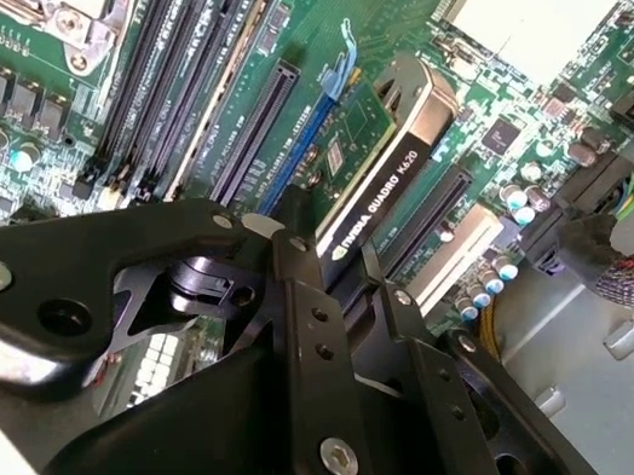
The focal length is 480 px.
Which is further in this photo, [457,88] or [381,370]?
[457,88]

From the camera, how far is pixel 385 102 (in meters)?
0.13

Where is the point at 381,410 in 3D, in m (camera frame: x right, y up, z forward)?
(0.012, -0.031, 0.085)

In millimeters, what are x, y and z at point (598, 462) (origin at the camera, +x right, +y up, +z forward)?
(95, -76, 162)

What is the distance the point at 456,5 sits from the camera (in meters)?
0.17

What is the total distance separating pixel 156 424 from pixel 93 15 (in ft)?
0.49

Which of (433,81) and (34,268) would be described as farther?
(433,81)

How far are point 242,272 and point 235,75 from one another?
98 millimetres

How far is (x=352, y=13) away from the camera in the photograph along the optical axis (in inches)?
6.63

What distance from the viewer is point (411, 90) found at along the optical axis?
0.12 m

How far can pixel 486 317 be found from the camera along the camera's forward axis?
0.23 metres

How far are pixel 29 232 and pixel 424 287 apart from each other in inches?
6.68

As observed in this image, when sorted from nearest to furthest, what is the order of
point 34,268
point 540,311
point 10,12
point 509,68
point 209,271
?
point 34,268 → point 209,271 → point 10,12 → point 509,68 → point 540,311

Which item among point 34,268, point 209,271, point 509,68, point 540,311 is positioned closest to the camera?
point 34,268

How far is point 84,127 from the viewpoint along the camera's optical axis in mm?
182

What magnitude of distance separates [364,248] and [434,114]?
0.04 m

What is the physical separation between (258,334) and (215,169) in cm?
11.2

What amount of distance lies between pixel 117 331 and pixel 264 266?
35 mm

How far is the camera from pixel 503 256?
0.22m

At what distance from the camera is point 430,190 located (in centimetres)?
20.3

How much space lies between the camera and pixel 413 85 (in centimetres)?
11.9

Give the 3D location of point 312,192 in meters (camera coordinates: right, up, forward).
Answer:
(-0.001, 0.014, 0.148)

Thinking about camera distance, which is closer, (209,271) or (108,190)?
(209,271)
